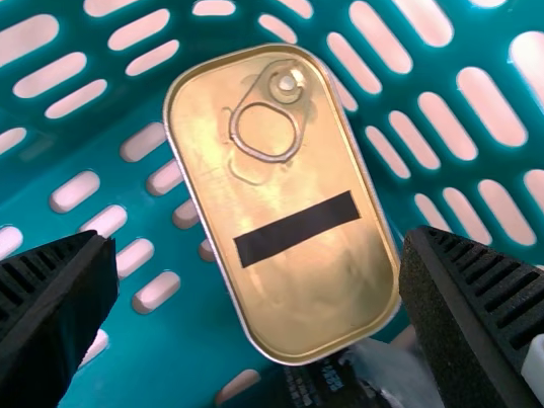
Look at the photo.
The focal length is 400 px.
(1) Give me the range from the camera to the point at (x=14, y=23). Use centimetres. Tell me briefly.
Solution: Looks like 9.6 cm.
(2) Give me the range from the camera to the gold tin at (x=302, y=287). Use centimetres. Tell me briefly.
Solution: Looks like 13.0 cm.
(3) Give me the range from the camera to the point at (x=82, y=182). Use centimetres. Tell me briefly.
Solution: Looks like 16.6 cm.
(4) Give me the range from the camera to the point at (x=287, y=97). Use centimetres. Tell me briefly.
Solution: Looks like 13.1 cm.
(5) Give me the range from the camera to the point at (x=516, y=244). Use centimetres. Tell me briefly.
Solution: Looks like 12.9 cm.
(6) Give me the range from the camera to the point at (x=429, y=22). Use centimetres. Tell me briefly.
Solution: Looks like 10.1 cm.
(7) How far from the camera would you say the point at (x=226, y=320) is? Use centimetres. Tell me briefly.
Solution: Its depth is about 17.3 cm.
